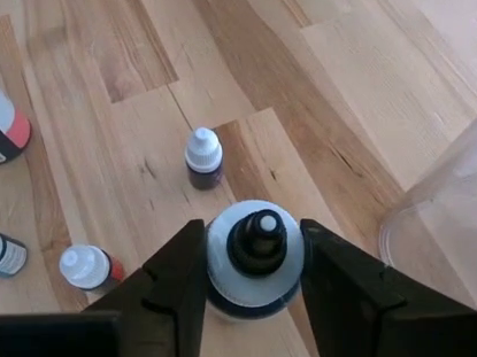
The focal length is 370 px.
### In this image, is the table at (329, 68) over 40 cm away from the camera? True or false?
False

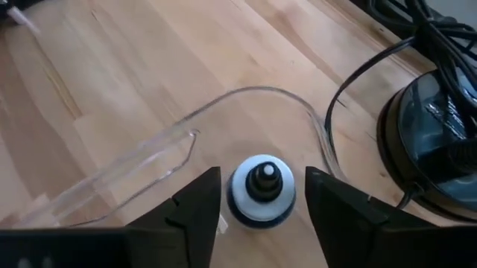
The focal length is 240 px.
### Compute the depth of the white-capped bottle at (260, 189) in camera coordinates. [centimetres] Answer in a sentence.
I'd estimate 10.1 cm.

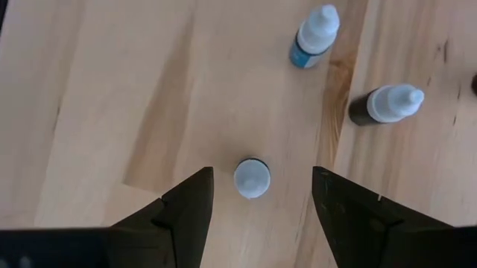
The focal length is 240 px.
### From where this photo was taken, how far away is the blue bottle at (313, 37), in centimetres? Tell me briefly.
Somewhere near 11.0 cm.

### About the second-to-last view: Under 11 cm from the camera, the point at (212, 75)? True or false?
False

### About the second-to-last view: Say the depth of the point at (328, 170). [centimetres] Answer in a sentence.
It's roughly 20.5 cm from the lens.

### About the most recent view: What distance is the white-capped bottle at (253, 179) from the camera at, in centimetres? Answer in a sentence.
That's 11.3 cm.

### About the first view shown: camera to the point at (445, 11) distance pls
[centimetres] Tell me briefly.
26.2 cm from the camera.

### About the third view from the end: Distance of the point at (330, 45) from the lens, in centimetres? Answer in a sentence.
The camera is 24.5 cm from the point at (330, 45).

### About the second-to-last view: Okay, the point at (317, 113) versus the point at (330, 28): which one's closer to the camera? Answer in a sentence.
The point at (317, 113) is nearer the lens.

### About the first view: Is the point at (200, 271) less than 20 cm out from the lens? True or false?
True

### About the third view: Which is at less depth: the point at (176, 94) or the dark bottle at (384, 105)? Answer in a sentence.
The dark bottle at (384, 105) is closer to the camera.

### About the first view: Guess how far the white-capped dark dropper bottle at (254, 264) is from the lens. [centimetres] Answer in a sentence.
That's 9.1 cm.

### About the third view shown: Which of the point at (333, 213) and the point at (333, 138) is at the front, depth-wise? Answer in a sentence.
The point at (333, 213) is in front.

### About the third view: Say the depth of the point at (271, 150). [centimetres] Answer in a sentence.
It's roughly 14.6 cm from the lens.

